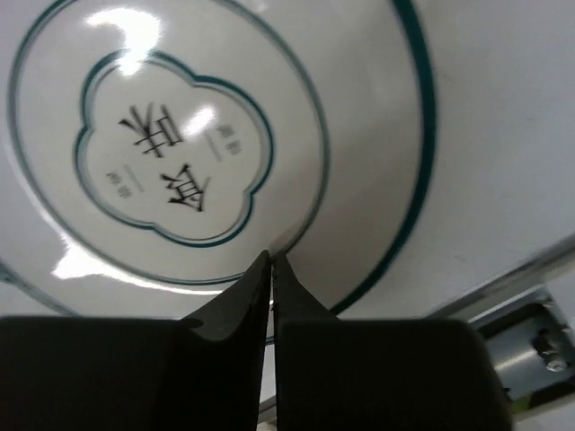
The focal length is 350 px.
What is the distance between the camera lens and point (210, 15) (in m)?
0.123

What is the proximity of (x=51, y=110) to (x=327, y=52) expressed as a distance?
0.112 m

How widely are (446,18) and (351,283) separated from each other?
0.418 feet

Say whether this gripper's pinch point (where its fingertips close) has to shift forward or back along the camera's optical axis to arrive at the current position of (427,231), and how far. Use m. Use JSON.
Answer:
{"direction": "forward", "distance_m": 0.029}

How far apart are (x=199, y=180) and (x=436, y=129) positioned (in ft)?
0.345

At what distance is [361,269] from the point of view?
186 mm

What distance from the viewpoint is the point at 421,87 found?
0.468ft

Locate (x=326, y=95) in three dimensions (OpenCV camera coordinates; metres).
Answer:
(0.015, -0.049, 0.138)

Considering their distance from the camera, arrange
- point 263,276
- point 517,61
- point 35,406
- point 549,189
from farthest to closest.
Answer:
1. point 549,189
2. point 517,61
3. point 263,276
4. point 35,406

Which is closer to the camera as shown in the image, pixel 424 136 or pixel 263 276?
pixel 263 276

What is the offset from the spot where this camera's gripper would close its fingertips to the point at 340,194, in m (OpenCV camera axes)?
(0.031, -0.029, 0.011)

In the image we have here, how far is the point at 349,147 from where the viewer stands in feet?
0.492

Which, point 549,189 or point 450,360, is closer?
point 450,360

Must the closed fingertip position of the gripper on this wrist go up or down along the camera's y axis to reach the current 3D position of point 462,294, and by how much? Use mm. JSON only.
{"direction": "down", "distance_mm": 26}

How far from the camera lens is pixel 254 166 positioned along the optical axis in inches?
5.92

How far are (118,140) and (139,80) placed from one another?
0.027 meters

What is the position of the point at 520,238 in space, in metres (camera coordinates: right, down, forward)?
(0.121, 0.009, 0.181)

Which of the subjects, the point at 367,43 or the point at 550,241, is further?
the point at 550,241

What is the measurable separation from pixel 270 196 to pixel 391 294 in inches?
3.73

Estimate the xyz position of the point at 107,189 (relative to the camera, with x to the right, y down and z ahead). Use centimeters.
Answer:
(-8.1, -1.4, 15.6)

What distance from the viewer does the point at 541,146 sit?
0.514 feet

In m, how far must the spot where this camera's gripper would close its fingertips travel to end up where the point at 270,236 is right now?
0.021

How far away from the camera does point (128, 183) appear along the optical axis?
0.506 ft

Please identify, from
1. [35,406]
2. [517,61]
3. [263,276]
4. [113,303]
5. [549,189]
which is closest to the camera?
[35,406]

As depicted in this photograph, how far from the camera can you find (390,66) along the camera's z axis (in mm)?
137

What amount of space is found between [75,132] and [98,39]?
1.54 inches

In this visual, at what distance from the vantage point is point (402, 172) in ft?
0.524
